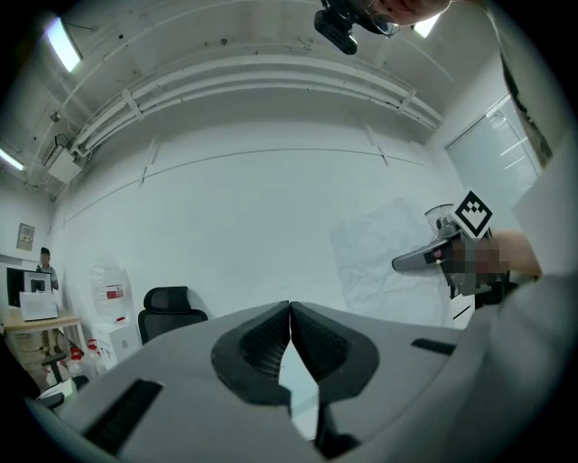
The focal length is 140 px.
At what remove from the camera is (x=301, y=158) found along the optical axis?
108.5cm

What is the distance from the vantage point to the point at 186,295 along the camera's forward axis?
0.698m

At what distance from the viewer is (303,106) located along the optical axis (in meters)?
1.306

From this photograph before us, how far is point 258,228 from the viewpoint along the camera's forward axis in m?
0.916

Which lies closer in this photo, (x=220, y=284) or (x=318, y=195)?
(x=220, y=284)

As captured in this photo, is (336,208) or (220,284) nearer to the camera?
(220,284)

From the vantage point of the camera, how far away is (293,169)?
105.1cm

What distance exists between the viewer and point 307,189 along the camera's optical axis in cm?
102.0

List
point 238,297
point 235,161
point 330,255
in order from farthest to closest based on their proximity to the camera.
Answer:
1. point 235,161
2. point 330,255
3. point 238,297

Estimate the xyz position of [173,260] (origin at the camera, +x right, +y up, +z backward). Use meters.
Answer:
(-0.839, -0.207, -0.804)

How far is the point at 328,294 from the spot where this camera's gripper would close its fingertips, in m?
0.863

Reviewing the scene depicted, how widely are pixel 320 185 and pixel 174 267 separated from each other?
125.7 centimetres

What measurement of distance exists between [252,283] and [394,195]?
1440 millimetres

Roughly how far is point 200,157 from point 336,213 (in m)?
1.277

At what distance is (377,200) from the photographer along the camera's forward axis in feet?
3.496

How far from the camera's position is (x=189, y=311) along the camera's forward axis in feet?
2.169

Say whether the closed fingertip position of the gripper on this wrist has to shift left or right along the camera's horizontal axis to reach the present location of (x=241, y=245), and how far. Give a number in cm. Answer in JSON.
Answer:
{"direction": "left", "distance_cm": 33.0}

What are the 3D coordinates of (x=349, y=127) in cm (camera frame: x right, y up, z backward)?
(69.3, 120.5, -127.6)

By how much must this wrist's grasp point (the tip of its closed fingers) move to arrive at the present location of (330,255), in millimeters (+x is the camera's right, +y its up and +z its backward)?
(277, -108, -807)

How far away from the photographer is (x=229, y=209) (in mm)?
929

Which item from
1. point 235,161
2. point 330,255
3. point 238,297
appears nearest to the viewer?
point 238,297

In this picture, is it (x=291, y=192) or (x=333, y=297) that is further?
(x=291, y=192)

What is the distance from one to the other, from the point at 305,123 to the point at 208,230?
4.588ft

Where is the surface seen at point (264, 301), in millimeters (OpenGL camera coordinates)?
(-164, -443, -809)

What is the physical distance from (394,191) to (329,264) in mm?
997

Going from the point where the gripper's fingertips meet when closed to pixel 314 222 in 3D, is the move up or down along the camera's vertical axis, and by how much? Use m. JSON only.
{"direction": "up", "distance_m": 0.120}

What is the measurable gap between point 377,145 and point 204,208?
1.862 metres
